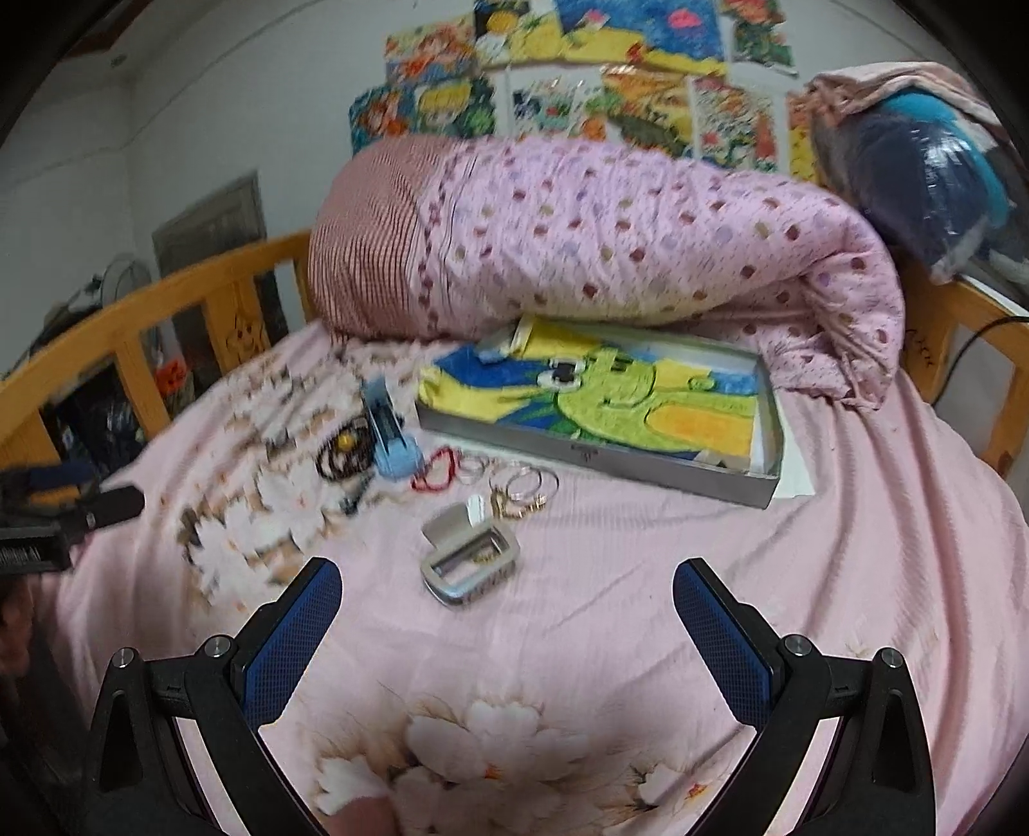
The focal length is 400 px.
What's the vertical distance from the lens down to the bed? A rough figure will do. It's 213 millimeters up.
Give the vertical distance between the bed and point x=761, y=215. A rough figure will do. It's 221 millimeters up.
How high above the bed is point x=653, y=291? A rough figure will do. Its height is 110 millimeters.
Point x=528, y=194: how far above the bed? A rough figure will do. Its height is 225 millimeters.
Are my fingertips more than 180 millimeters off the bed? no
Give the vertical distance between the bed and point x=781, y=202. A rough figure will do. Its height is 243 millimeters.
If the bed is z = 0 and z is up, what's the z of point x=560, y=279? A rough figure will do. Its height is 117 millimeters.
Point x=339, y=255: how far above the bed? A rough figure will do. Its height is 170 millimeters.
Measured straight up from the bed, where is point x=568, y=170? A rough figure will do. It's 262 millimeters up.
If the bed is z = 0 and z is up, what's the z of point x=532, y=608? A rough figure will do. Its height is 0 millimeters.
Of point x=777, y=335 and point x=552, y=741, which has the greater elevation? Point x=777, y=335 is higher.
